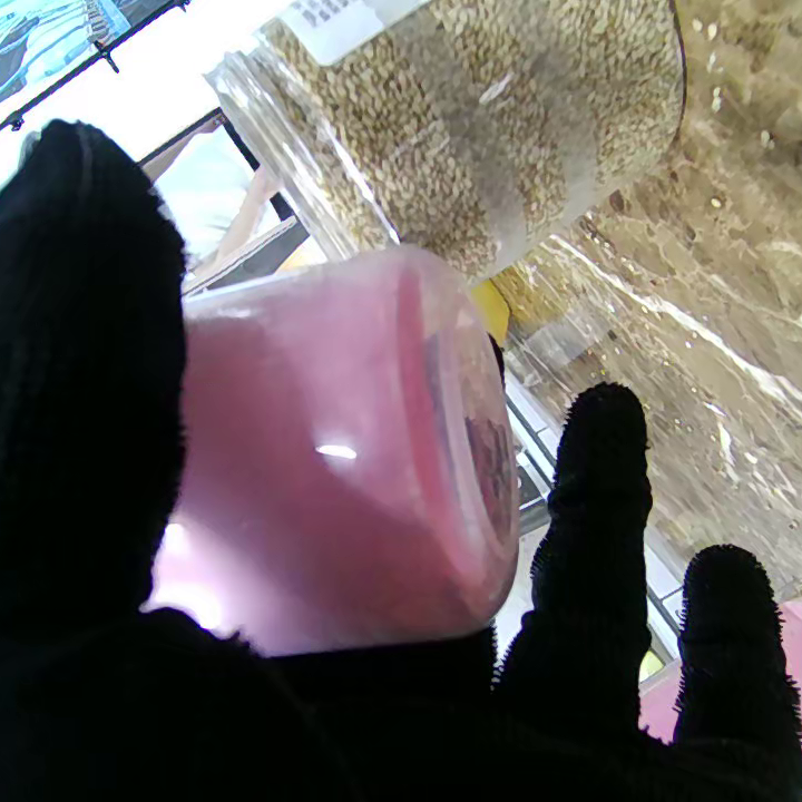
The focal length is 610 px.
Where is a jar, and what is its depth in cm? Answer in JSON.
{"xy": [473, 121], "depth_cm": 12.5}
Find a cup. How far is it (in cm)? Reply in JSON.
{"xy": [331, 448], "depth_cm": 8.6}
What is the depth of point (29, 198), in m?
0.062
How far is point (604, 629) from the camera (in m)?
0.114
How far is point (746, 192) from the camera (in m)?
0.141
